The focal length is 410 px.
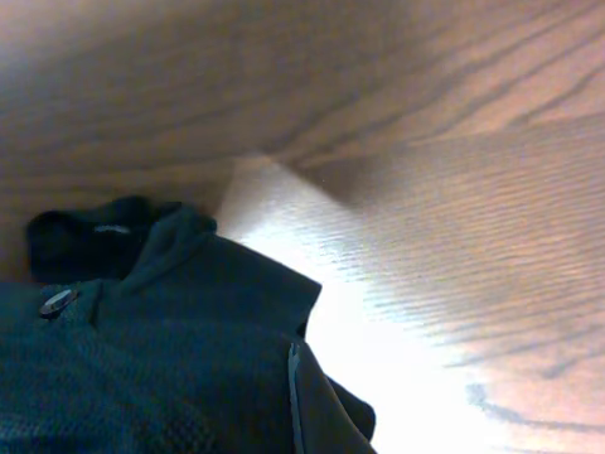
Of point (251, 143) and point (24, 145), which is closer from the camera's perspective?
point (251, 143)

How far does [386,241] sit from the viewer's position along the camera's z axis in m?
0.30

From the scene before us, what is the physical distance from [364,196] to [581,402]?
21.2 cm

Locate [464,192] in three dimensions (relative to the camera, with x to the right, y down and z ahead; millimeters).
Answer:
(110, -24, 285)

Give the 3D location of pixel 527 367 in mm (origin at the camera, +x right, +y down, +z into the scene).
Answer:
(160, 100, 300)

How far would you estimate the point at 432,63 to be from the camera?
272 millimetres

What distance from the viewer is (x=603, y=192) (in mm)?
272

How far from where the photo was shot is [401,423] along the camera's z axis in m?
0.32

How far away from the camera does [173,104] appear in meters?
0.30

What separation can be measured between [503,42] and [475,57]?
0.02 meters

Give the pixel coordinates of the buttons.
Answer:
(57, 300)

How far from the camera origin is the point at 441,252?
11.59 inches

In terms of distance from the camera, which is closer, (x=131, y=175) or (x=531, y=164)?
(x=531, y=164)

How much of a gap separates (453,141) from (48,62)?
1.032 ft

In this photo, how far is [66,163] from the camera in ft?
1.07

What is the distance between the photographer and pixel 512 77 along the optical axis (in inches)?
10.51

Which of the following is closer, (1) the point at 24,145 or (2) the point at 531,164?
(2) the point at 531,164

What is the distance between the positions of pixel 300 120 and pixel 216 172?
75 millimetres
